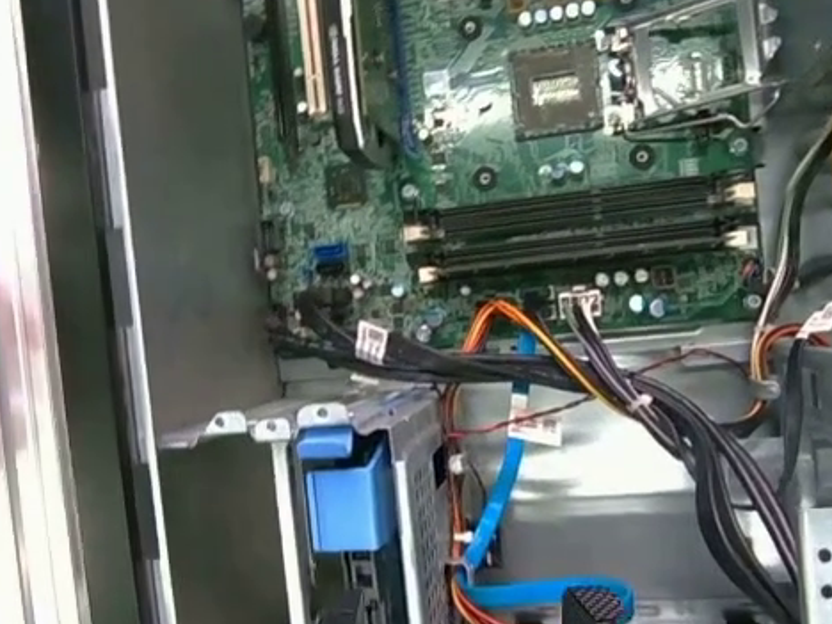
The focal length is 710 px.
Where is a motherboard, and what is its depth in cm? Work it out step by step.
Pixel: (505, 100)
Edge pixels: (255, 128), (754, 128)
Span in pixels = 754 - 255 = 499 px
Actual span ≈ 24.9 cm
Depth = focal length * actual span / span in pixels = 710 * 24.9 / 499 = 35.4 cm
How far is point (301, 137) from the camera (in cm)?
37.1
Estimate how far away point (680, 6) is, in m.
0.315
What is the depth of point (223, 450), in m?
0.319
